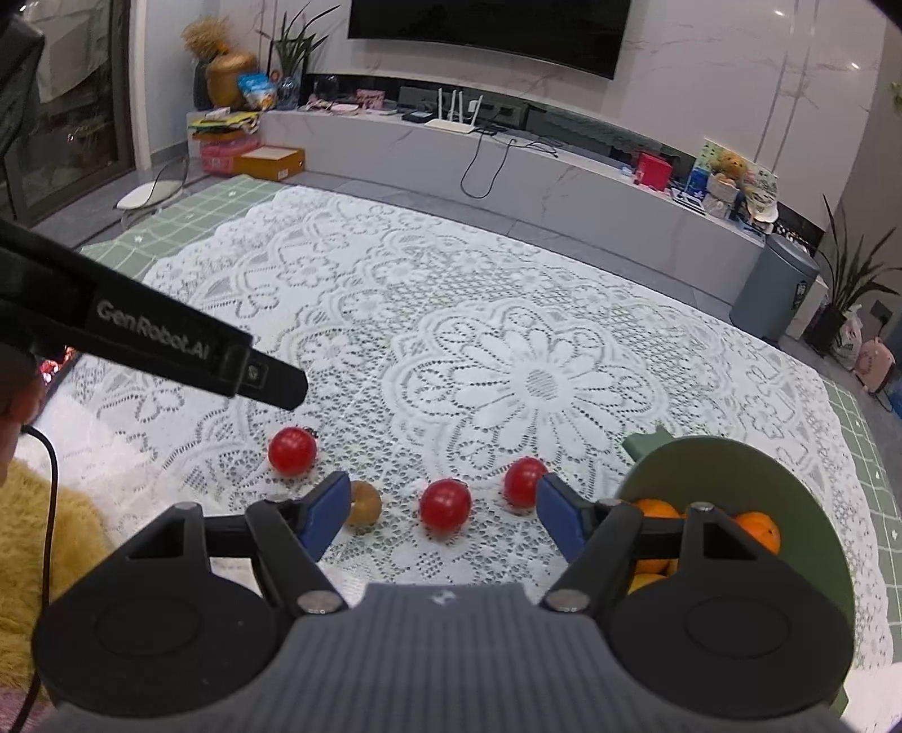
How far is the grey bin at (776,287) from where the picture was taken? Estimated at 46.4 inches.
Across, is the red fruit at (446,504) bigger than 2 inches? Answer yes or no. No
Measure the straight-line distance from the green bowl at (733,468) to the grey bin at (776,287). Roughly 57.7 inches.
